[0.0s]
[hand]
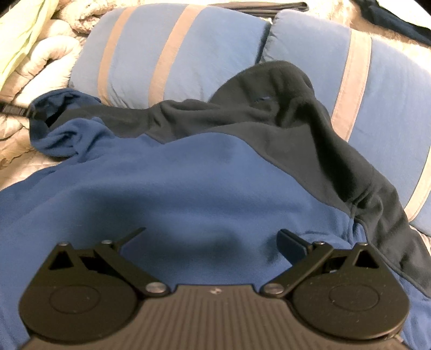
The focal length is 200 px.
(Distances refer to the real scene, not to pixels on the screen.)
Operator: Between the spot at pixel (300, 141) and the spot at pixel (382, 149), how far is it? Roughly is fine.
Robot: Around 0.17 m.
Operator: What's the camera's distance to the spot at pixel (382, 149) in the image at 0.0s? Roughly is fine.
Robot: Roughly 0.25 m from the viewpoint.
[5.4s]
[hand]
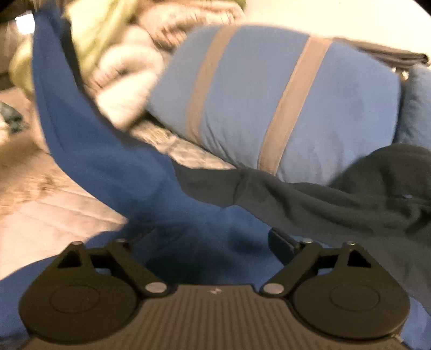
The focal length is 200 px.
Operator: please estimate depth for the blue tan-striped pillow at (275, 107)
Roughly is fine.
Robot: Maybe 0.33 m.
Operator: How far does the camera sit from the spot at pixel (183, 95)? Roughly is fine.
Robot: Somewhere near 0.45 m.
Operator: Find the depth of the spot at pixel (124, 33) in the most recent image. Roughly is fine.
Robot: 0.40 m, roughly.
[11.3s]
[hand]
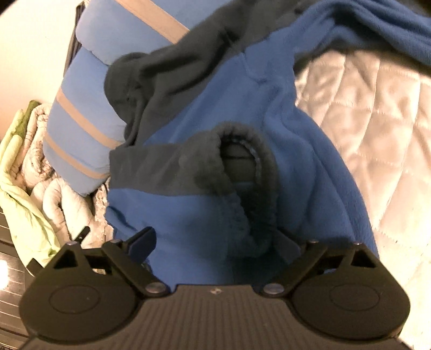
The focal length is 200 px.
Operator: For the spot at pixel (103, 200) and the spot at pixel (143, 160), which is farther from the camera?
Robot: That would be the spot at pixel (103, 200).
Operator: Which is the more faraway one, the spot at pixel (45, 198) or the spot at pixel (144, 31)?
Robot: Looks like the spot at pixel (45, 198).
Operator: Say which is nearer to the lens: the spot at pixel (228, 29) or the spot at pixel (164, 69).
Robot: Looks like the spot at pixel (228, 29).
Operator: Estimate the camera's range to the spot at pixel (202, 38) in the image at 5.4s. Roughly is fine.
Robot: I'd estimate 0.42 m.
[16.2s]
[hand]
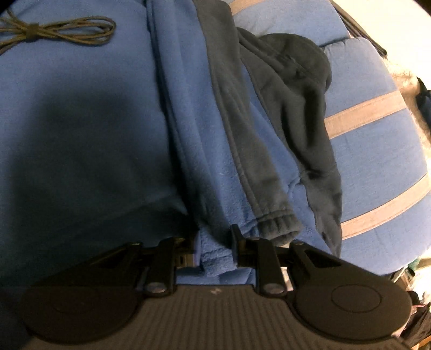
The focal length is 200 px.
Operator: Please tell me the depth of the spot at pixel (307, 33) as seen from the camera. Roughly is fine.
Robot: Close to 0.36 m.
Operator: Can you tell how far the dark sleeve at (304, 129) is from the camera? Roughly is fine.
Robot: Roughly 0.35 m from the viewpoint.
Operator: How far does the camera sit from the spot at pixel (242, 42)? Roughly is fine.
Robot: I'd estimate 0.35 m.
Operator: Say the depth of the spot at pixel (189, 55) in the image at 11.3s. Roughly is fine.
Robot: Somewhere near 0.28 m.
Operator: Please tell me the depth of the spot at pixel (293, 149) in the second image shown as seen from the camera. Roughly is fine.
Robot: The spot at pixel (293, 149) in the second image shown sits about 0.32 m away.
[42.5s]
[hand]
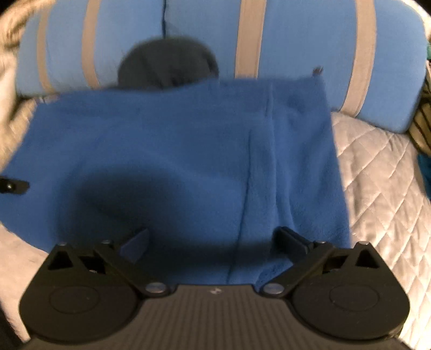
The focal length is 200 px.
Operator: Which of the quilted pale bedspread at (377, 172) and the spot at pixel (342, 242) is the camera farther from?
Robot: The quilted pale bedspread at (377, 172).
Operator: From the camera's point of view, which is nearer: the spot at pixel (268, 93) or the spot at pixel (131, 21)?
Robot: Should be the spot at pixel (268, 93).
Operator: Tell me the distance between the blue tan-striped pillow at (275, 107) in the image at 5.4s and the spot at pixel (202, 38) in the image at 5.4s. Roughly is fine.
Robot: Looks like 0.29 m.
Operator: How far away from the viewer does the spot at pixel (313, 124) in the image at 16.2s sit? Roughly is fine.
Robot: 0.34 m.
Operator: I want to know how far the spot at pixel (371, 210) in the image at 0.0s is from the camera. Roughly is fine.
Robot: Looks like 0.23 m.
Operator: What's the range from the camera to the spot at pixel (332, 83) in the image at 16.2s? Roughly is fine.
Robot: 0.36 m from the camera.
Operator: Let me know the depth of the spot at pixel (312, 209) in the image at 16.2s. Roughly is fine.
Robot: 0.34 m.
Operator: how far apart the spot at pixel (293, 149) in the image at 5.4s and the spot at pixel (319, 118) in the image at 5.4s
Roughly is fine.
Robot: 0.07 m or so.
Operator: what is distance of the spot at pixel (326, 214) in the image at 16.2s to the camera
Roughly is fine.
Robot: It's about 0.36 m away.
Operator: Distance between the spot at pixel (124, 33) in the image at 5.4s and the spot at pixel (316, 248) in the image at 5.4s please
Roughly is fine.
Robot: I'd say 0.64 m.
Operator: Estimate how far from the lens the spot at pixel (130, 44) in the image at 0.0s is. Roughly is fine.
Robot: Somewhere near 0.39 m.
